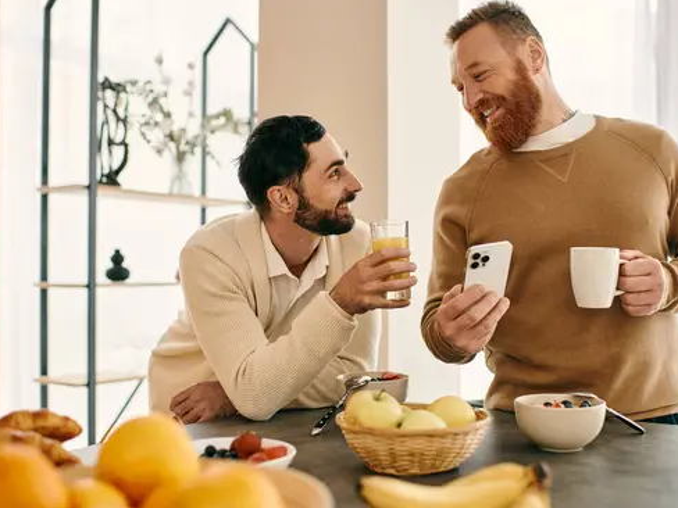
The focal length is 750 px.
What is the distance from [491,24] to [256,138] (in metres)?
0.71

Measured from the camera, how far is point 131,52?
4.15 meters

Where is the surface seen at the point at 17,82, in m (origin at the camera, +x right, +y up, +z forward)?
(-1.60, 0.86, 3.80)

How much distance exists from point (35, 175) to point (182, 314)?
203 centimetres

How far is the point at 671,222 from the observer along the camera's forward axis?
6.05 feet

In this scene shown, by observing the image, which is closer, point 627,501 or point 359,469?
point 627,501

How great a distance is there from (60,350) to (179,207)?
3.44 feet

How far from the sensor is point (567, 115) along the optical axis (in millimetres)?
2013

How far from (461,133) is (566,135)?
1.28m

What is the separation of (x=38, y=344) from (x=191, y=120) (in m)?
1.48

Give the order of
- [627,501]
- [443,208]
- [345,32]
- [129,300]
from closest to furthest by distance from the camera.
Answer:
1. [627,501]
2. [443,208]
3. [345,32]
4. [129,300]

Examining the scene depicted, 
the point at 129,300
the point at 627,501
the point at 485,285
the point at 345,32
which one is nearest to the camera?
the point at 627,501

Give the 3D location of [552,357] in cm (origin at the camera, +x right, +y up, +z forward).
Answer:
(49, -24, 173)

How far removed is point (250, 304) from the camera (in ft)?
6.14

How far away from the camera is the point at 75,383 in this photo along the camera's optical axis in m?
3.40

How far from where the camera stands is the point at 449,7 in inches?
113

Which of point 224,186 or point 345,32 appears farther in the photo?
point 224,186

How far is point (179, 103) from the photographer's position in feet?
14.3

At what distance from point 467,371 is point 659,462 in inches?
76.2

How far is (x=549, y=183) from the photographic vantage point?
1839mm

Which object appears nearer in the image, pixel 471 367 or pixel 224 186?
pixel 471 367

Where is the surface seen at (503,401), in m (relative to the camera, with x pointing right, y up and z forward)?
(0.39, -0.35, 1.76)

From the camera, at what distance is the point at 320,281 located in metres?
1.96
